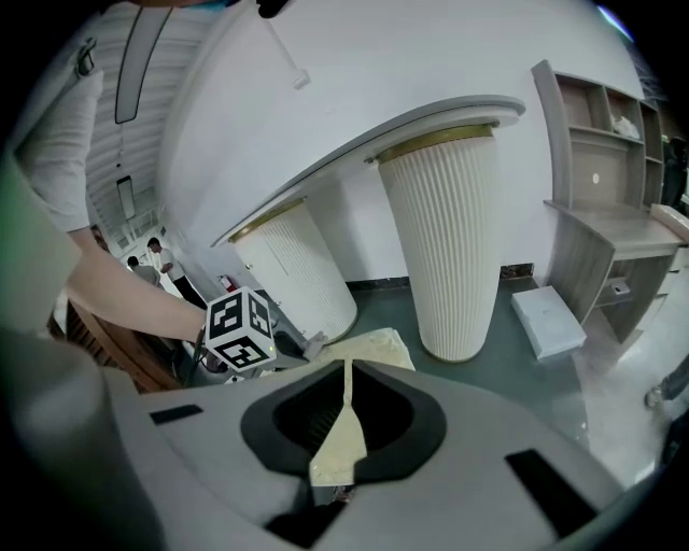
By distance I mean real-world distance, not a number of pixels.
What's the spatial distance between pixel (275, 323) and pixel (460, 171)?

15.8 in

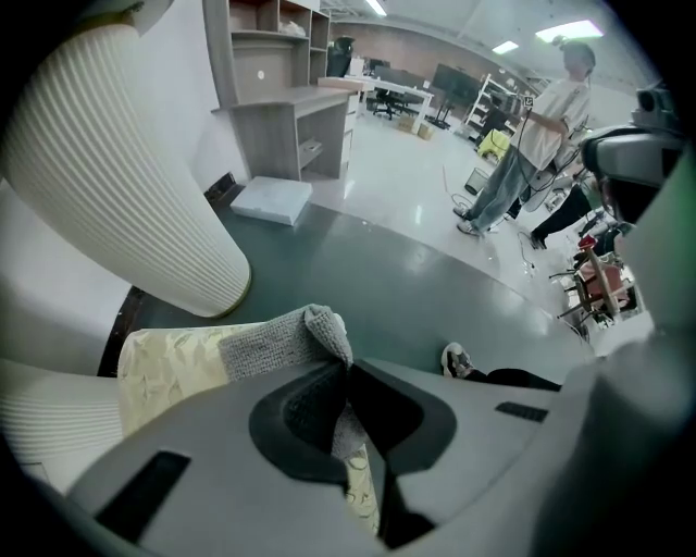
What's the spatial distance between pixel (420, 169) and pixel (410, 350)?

78.7 in

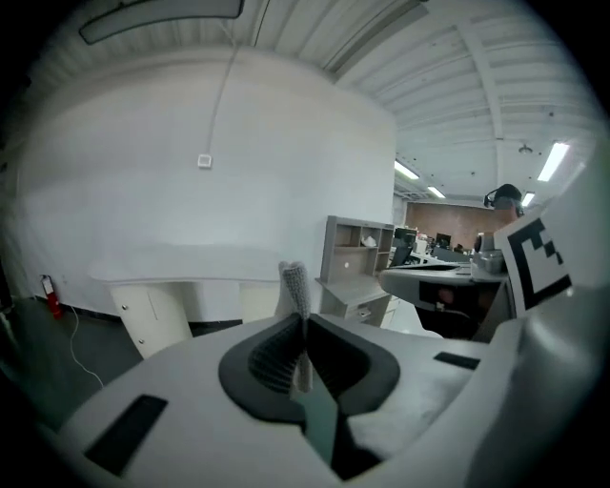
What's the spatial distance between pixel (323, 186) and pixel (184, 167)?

43.9 in

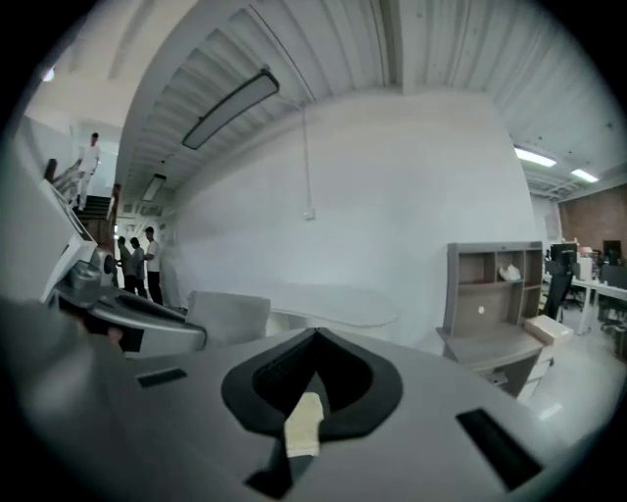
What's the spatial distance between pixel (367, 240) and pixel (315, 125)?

48.4 in

